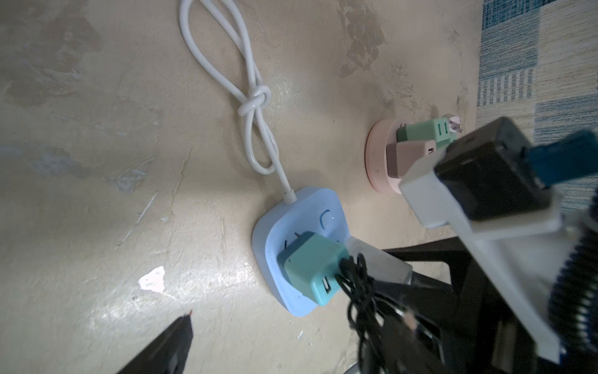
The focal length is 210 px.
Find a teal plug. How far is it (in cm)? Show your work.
Location: (310, 259)
Endpoints: (295, 288), (334, 241)
Size in pixels = sqrt((334 - 295)^2 + (288 - 241)^2) = 61 px
Real size: about 4.7 cm
Distance from the camera = focal length * real size / size in pixels = 210 * 4.7 / 61 = 16.2 cm
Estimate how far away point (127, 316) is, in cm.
14.6
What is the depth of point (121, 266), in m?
0.141
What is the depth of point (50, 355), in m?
0.127
